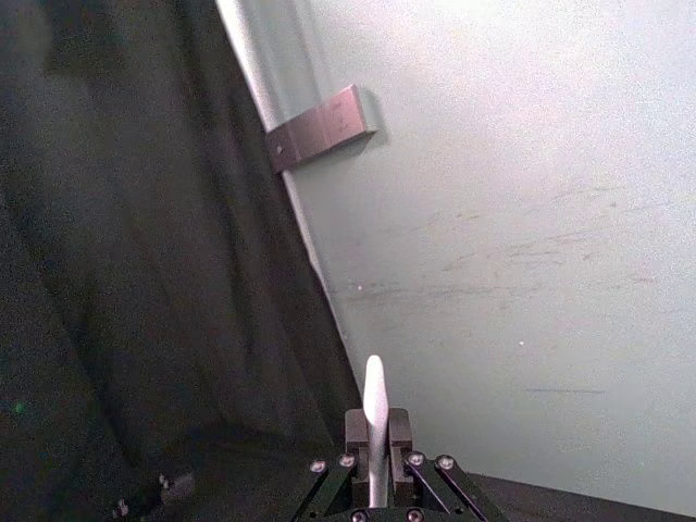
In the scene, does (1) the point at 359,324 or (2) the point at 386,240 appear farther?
(1) the point at 359,324

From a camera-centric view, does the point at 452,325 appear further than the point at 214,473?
Yes

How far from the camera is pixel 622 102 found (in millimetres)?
571

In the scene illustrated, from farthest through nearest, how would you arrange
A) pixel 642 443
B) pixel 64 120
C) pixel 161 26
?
pixel 161 26
pixel 64 120
pixel 642 443

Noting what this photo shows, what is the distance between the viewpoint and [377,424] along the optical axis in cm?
14.7

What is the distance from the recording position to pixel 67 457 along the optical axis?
74.9cm

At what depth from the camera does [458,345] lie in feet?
2.722

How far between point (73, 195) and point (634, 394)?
100.3 centimetres

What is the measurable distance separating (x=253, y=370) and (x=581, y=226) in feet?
2.308

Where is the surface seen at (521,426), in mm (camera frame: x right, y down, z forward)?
(326, 309, 796)

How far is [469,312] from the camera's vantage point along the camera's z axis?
31.40 inches

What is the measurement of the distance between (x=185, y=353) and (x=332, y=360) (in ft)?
1.034

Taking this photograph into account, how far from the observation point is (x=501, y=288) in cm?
74.7

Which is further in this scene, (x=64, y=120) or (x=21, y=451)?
(x=64, y=120)

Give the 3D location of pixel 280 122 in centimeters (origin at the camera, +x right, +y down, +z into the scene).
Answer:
(-14.7, -30.4, 93.1)

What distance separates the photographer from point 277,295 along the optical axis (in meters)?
0.964

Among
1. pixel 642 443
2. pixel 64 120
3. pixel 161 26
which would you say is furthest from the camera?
pixel 161 26

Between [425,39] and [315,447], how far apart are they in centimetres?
69.1

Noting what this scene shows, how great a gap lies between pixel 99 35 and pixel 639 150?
934 millimetres

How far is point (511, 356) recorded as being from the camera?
770 millimetres

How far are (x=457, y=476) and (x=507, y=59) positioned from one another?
665mm

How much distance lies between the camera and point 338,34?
792 mm

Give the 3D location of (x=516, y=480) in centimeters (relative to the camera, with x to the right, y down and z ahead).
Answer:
(33.1, 42.9, 83.3)
